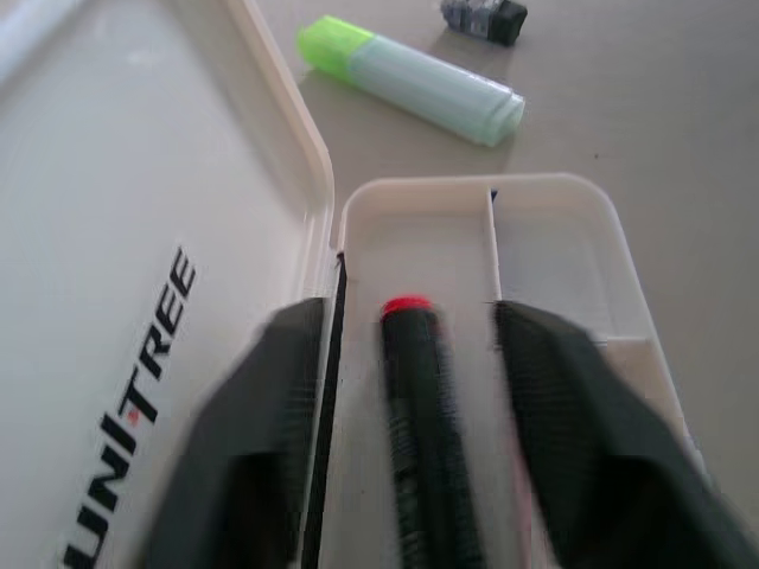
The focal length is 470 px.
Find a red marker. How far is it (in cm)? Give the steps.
Position in the image: (421, 404)
Edge pixels: (389, 438), (459, 432)
Size in the image = √((459 − 389)² + (438 − 432)²) = 70 px
Physical size ≈ 1.7 cm
Depth = focal length × physical size ÷ size in the image = 470 × 1.7 ÷ 70 = 11.4 cm
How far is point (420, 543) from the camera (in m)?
0.09
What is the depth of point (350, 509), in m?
0.11
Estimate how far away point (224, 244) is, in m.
0.10
